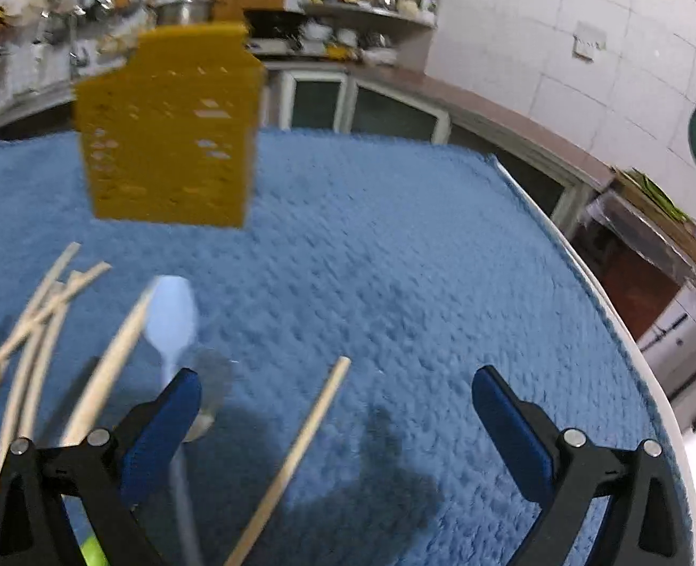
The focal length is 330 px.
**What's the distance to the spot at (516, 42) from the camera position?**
106.5 cm.

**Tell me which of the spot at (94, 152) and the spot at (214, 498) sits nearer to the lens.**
The spot at (214, 498).

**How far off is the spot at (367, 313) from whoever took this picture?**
22.3 cm.

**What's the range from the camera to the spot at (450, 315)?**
23.7 cm.

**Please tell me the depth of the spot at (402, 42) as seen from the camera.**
152.6 cm.

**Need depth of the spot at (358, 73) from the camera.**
117.9 cm.

